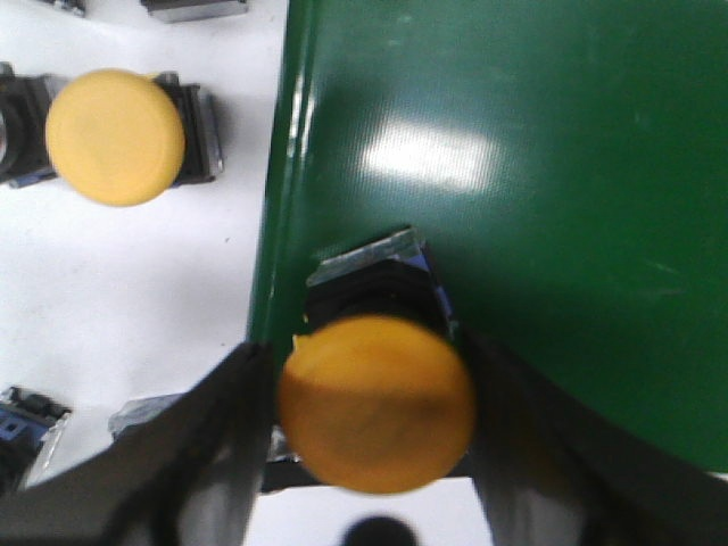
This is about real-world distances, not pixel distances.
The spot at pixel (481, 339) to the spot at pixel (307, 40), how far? 10.0 cm
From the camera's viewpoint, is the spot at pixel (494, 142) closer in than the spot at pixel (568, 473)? No
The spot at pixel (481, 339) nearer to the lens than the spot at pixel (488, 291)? Yes
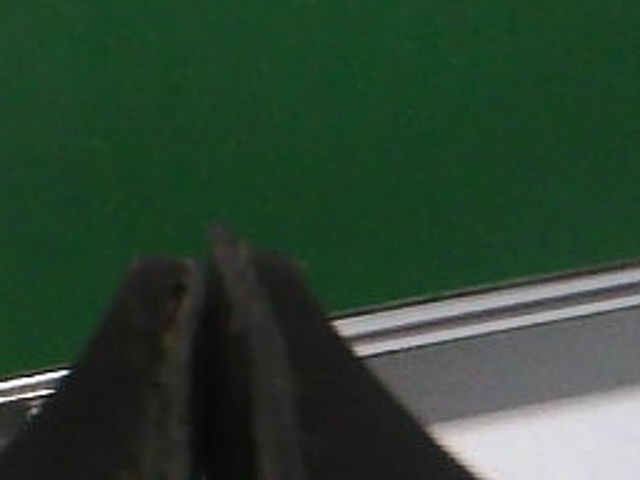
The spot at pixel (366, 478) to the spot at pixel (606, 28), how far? 29.8 cm
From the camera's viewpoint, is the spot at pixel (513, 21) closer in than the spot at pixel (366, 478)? No
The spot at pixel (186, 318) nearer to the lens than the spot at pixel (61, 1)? Yes
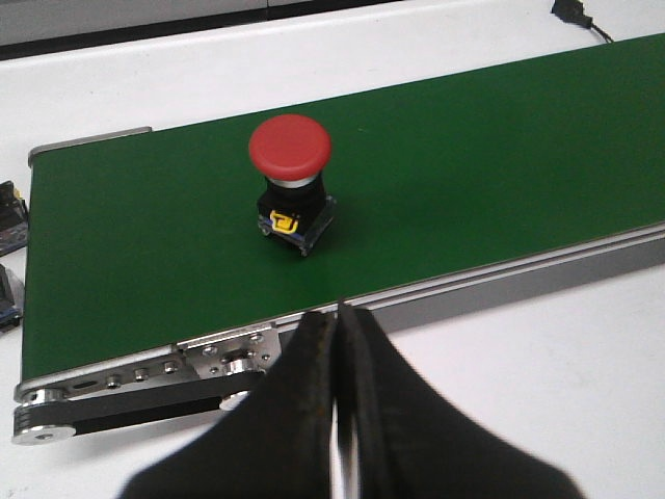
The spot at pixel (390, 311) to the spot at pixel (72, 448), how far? 20.4 cm
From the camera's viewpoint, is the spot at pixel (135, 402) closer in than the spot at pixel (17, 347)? Yes
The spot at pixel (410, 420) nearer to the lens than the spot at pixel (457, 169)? Yes
